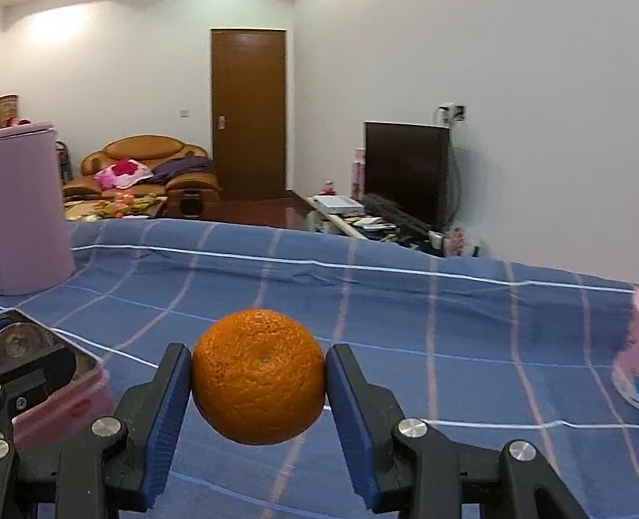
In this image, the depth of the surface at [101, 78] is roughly 345 centimeters.
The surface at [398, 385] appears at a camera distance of 29 centimeters.
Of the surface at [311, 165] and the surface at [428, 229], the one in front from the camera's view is the surface at [428, 229].
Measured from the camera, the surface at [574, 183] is 101 centimeters away.
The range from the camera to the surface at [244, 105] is 415 centimeters.
